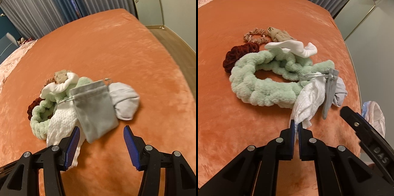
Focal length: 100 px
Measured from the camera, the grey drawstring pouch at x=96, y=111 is 17.3 cm away.
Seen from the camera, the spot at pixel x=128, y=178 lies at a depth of 13.0 cm.
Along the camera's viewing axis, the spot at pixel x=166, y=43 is 99.9 cm out.
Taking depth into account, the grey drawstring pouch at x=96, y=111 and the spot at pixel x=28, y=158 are 12.9 cm apart.
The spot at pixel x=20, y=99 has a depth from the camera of 41.2 cm.
